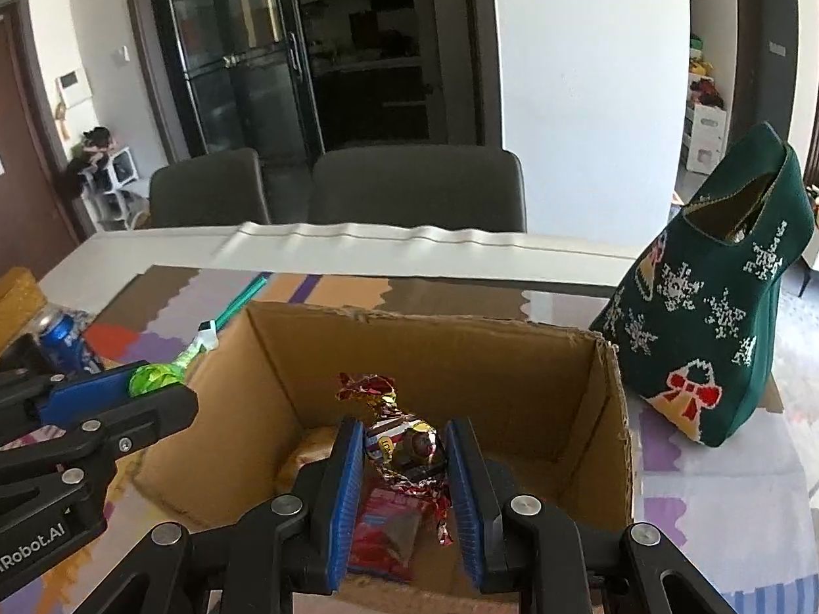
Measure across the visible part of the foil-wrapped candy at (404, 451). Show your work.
Physical size ≈ 2.1 cm
Endpoints: (376, 470), (437, 431)
Size in the image = √((437 − 376)² + (470 − 431)²) = 72 px
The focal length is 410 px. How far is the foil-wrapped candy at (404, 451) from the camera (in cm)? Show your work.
Depth = focal length × physical size / size in the image = 410 × 2.1 / 72 = 12.0 cm
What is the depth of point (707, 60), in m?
2.178
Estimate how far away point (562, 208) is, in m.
1.278
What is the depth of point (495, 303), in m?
0.468
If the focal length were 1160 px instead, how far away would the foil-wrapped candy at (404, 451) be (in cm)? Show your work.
Depth = focal length × physical size / size in the image = 1160 × 2.1 / 72 = 33.8 cm
